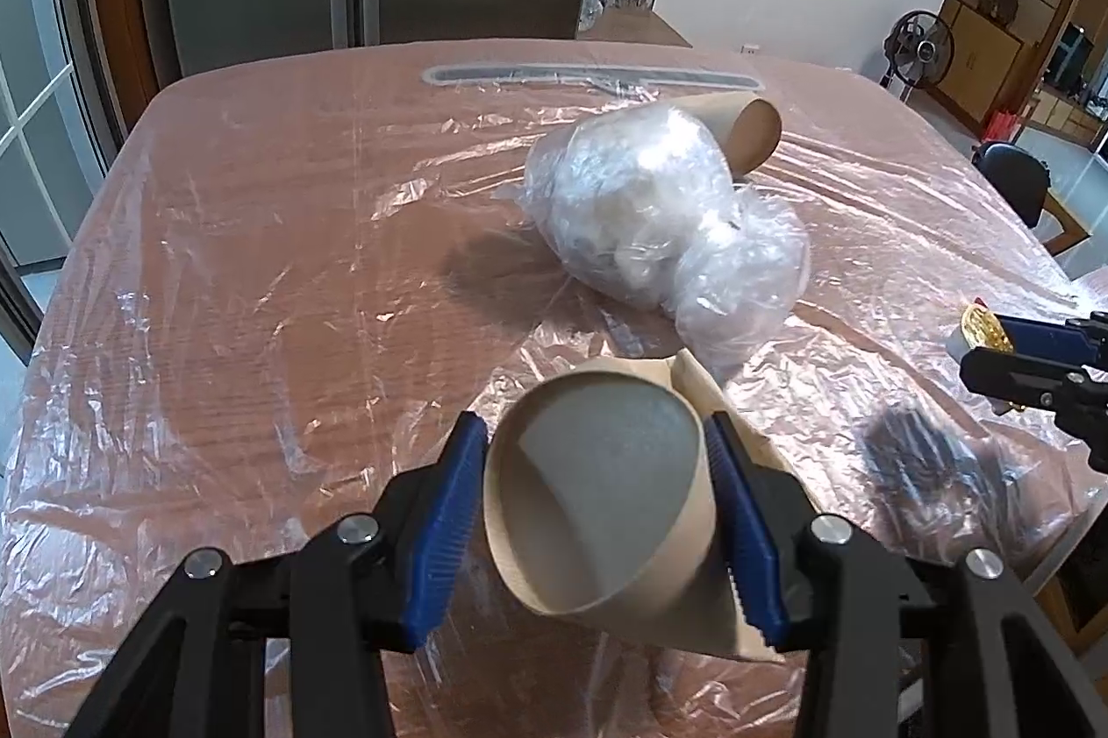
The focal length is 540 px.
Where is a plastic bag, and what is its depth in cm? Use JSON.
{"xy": [632, 200], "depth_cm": 18.5}
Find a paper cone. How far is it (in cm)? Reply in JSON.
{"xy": [598, 496], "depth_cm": 9.2}
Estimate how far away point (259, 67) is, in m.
0.315
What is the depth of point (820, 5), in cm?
188.2
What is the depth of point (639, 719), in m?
0.118
